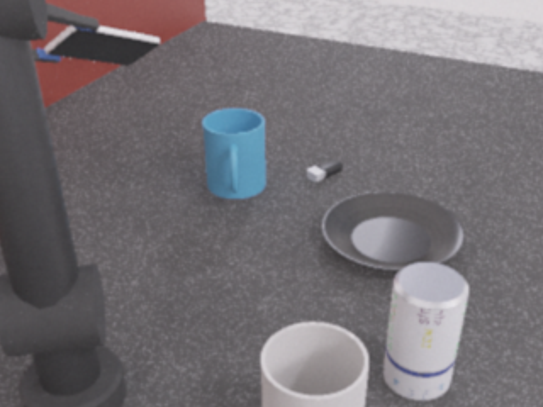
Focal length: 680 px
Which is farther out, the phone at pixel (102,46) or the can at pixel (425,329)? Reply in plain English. My answer is the phone.
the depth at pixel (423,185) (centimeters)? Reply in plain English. That's 98.2 cm.
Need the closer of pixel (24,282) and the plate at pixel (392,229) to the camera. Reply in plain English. Pixel (24,282), it seems.
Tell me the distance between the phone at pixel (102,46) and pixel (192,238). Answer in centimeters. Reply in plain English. About 31.2 cm, straight-line.
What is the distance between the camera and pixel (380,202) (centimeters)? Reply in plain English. Approximately 91.6 cm.
